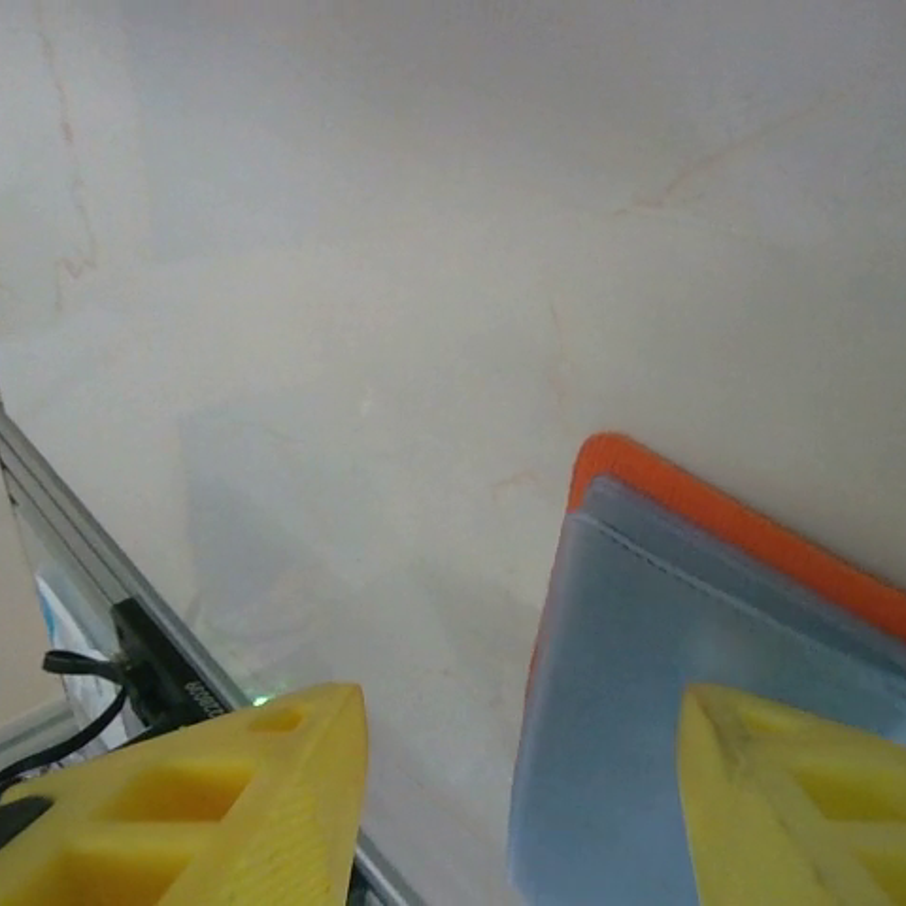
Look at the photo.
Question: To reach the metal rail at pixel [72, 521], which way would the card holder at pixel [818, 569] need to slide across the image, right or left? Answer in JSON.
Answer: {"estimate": "left"}

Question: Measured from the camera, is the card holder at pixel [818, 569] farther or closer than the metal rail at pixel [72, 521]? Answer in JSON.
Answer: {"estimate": "closer"}

